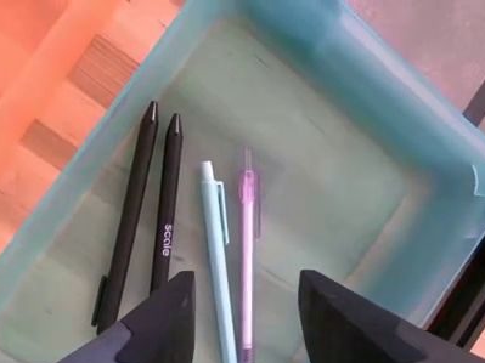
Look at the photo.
fingertip approach offset of the long dark pen at (112, 283)	10.4 cm
fingertip approach offset of the thin purple pen at (249, 177)	13.7 cm
the long dark pen at (112, 283) left/right of gripper	left
